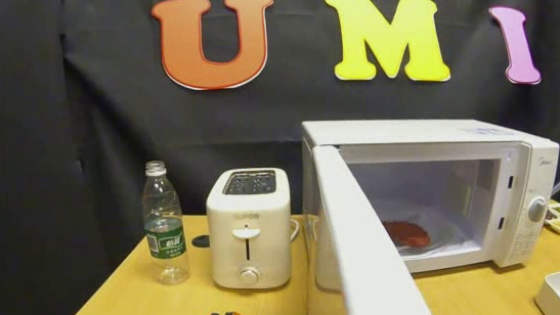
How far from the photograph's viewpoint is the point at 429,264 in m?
0.46

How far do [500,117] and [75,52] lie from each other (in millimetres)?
1232

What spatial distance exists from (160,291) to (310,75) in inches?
26.02

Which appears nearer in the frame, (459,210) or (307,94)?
(459,210)

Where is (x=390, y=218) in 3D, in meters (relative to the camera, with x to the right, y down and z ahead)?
(0.210, 0.126, 0.579)

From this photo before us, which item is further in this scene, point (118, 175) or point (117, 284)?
point (118, 175)

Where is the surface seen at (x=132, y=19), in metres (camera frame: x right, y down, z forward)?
(-0.364, -0.413, 0.714)

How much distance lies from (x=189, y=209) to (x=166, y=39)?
1.657 feet

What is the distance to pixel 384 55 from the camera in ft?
2.70

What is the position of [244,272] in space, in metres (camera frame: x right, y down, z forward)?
(-0.048, 0.188, 0.440)

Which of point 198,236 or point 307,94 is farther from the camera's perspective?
point 307,94

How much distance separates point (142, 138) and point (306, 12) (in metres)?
0.57

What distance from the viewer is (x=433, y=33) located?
818 mm

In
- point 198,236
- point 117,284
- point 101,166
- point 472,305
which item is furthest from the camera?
point 101,166

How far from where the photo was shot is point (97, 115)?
73.4 cm

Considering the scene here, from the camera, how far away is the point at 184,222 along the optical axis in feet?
2.29

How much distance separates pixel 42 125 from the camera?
0.61 meters

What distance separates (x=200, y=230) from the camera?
65.8cm

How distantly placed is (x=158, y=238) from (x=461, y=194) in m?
0.54

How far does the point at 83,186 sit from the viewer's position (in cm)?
72.0

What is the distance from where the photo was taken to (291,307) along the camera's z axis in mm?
415

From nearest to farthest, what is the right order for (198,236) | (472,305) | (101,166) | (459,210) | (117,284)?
1. (472,305)
2. (117,284)
3. (459,210)
4. (198,236)
5. (101,166)

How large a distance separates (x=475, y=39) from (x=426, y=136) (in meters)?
0.67
